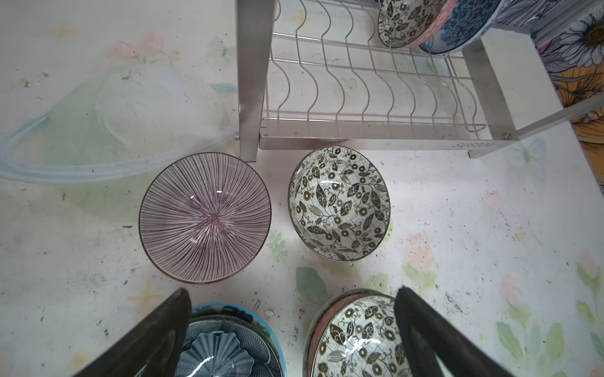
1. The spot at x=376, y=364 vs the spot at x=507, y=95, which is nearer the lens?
the spot at x=376, y=364
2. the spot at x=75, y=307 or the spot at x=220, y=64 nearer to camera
Going with the spot at x=75, y=307.
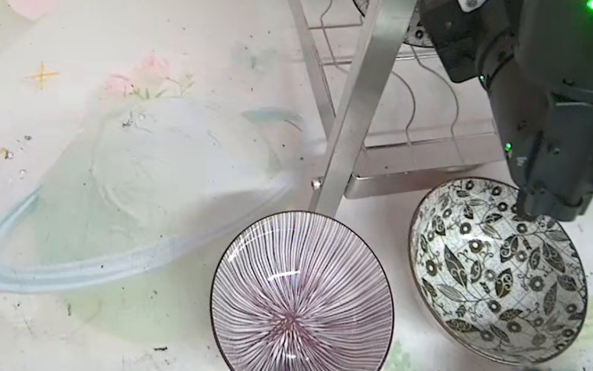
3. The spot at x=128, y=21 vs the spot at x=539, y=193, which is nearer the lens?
the spot at x=539, y=193
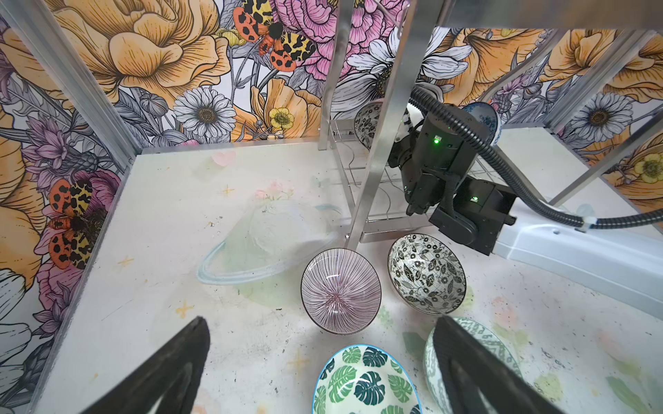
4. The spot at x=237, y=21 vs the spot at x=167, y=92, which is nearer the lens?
the spot at x=237, y=21
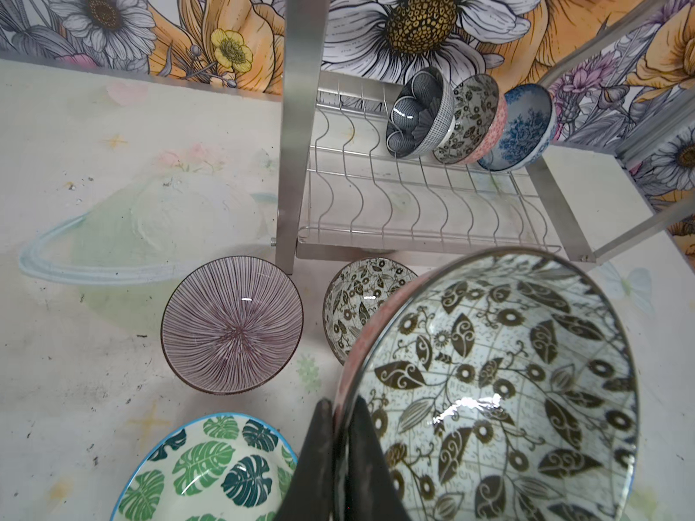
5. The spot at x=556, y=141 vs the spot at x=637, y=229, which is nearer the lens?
the spot at x=637, y=229
